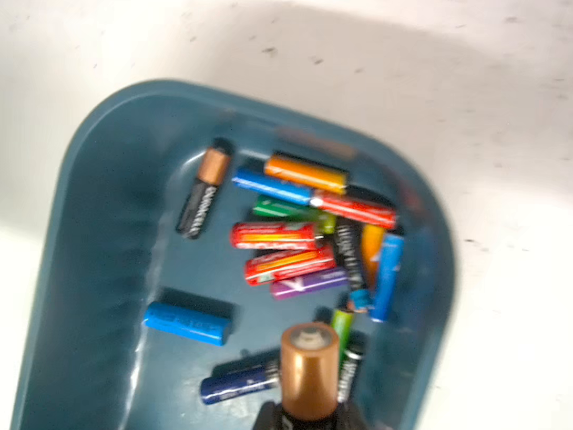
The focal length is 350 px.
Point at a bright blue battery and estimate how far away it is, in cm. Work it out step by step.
Location: (188, 323)
Endpoints: (144, 312), (224, 332)
Apparent span = sqrt((224 - 144)**2 + (332 - 312)**2) = 82 px
True span ~ 4.8 cm
Distance = focal length * true span / apparent span = 350 * 4.8 / 82 = 20.5 cm
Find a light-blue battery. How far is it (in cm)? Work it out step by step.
Location: (391, 249)
Endpoints: (377, 321), (394, 234)
Apparent span = sqrt((394 - 377)**2 + (321 - 234)**2) = 89 px
True span ~ 4.2 cm
Distance = focal length * true span / apparent span = 350 * 4.2 / 89 = 16.5 cm
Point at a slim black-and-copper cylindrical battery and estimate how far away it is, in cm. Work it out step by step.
Location: (307, 369)
Endpoints: (282, 428), (334, 428)
Apparent span = 334 - 282 = 52 px
True span ~ 1.2 cm
Distance = focal length * true span / apparent span = 350 * 1.2 / 52 = 8.1 cm
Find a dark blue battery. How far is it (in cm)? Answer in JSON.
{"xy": [252, 380], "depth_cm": 19.5}
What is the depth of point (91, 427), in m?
0.202
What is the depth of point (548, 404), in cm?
17.5
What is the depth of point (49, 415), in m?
0.172
